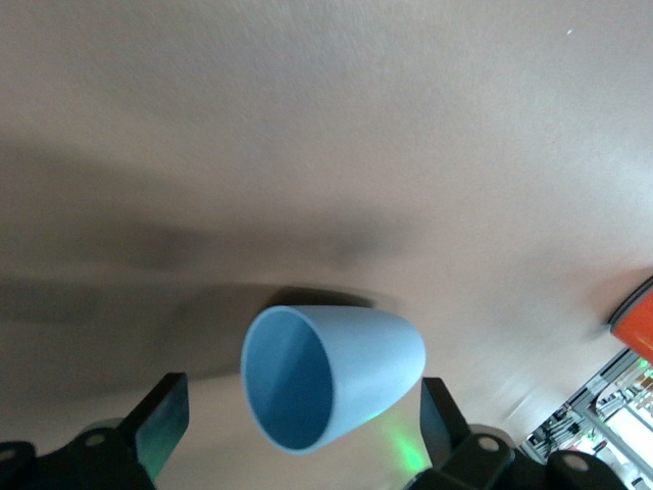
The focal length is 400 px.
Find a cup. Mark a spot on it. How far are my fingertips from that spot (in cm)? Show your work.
Where the fingertips would meet: at (304, 399), depth ≈ 16.4 cm
Cup: at (345, 377), depth ≈ 18.9 cm
Ahead = object depth − fingertip depth = 18.9 − 16.4 = 2.5 cm
Right of the fingertips ≈ 1.8 cm
Down from the fingertips ≈ -0.1 cm
Distance = √(ahead² + right² + down²) = √(2.5² + 1.8² + (-0.1)²) = 3.1 cm
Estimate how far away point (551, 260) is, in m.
0.43
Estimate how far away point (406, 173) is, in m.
0.23
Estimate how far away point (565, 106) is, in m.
0.27
